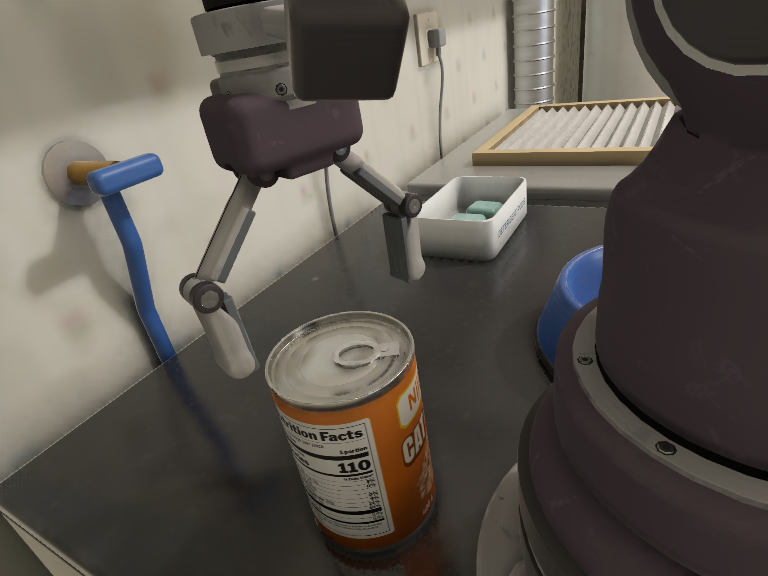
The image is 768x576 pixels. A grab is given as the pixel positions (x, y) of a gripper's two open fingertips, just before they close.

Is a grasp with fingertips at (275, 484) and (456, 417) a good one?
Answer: No

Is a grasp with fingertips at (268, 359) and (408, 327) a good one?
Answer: No

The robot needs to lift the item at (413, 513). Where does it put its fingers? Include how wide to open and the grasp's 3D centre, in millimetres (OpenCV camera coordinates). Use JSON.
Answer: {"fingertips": [[266, 422], [432, 377]], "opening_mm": 90, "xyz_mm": [-17, 59, 254]}

